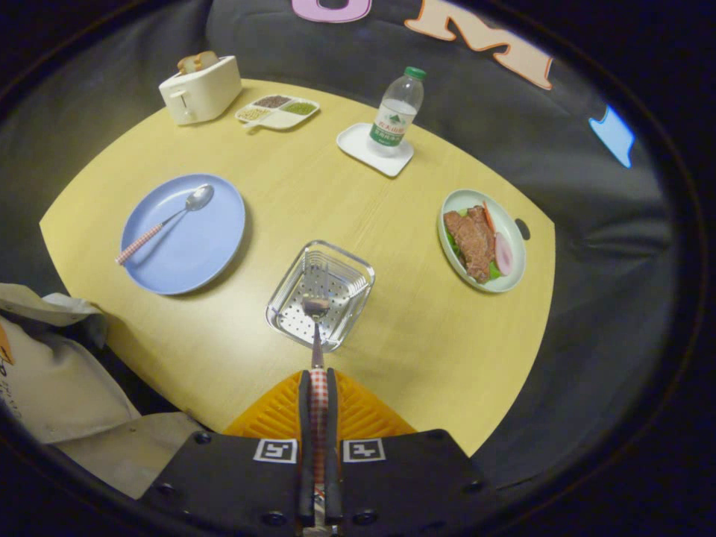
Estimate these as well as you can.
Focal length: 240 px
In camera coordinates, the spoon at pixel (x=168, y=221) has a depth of 27 cm.
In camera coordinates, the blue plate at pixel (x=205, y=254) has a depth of 29 cm.
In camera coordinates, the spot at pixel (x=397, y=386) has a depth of 30 cm.
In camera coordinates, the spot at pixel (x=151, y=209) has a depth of 28 cm.
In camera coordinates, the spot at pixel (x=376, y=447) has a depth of 6 cm.
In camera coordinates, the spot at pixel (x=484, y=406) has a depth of 31 cm.
